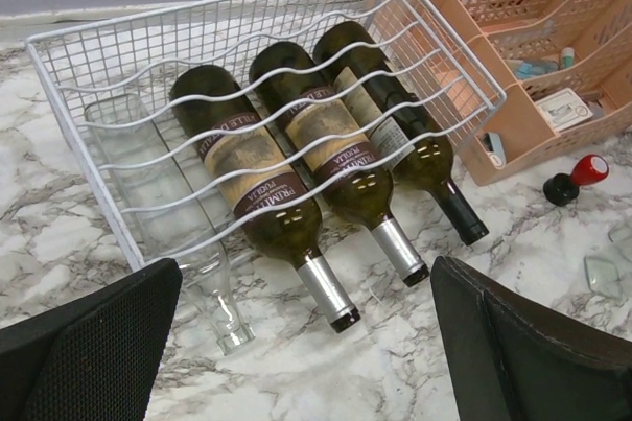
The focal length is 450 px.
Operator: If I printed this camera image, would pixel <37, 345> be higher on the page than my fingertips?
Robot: No
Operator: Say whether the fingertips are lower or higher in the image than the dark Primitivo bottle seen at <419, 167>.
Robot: Lower
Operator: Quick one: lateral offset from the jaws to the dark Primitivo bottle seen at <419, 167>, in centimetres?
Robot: Right: 10.9 cm
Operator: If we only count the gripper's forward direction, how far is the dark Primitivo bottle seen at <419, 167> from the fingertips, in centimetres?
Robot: 26.8 cm
